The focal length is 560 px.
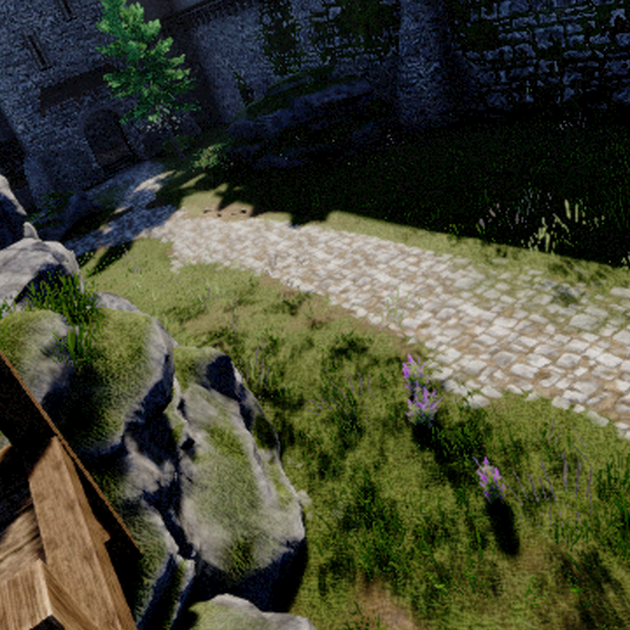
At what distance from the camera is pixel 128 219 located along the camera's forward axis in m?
25.5

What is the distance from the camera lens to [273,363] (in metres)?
11.8

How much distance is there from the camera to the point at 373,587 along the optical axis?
7284mm

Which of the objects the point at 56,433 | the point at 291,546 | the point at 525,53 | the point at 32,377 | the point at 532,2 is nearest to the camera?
the point at 56,433

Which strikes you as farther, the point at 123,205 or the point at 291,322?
the point at 123,205

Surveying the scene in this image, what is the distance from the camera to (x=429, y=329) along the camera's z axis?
37.8ft

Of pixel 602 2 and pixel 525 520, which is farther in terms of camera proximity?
pixel 602 2

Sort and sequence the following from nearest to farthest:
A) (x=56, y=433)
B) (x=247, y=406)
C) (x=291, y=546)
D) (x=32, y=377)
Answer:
(x=56, y=433) < (x=32, y=377) < (x=291, y=546) < (x=247, y=406)

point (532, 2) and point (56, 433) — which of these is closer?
point (56, 433)

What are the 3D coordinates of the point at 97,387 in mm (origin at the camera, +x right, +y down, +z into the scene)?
(-2704, 887, 6797)

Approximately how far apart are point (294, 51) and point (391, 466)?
27.5 metres

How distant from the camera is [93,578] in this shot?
11.4 feet

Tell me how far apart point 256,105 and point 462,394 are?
21.1 m

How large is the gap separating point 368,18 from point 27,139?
74.4 ft

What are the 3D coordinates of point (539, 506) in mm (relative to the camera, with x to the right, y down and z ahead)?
(2881, 2465, 7548)

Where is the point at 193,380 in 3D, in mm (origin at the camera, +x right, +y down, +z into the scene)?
(-2062, 1085, 9315)

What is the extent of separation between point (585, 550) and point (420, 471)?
234cm

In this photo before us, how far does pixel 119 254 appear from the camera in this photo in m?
22.1

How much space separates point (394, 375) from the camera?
10.6 metres

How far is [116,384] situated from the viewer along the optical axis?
6.92 metres

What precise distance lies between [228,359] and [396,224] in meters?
8.33

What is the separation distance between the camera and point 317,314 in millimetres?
13277

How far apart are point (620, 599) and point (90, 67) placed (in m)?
38.5
